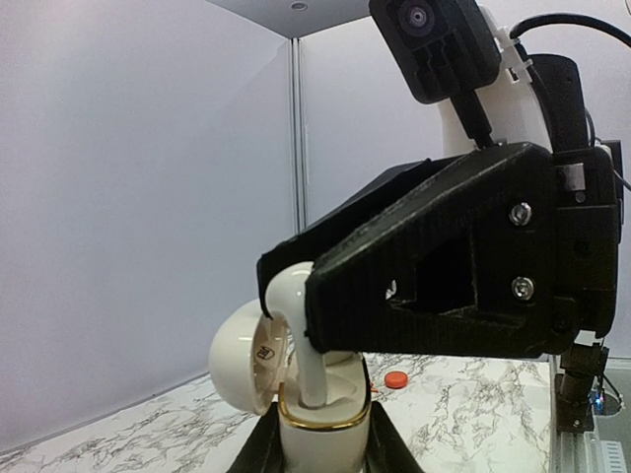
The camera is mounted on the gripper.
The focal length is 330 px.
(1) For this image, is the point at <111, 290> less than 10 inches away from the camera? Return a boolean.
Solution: False
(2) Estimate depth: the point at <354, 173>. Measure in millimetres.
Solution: Approximately 919 millimetres.
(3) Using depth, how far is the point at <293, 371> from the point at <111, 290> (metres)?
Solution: I get 0.624 metres.
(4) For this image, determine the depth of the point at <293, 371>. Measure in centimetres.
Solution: 8.5 centimetres from the camera.
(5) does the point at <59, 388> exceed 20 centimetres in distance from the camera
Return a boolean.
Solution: True
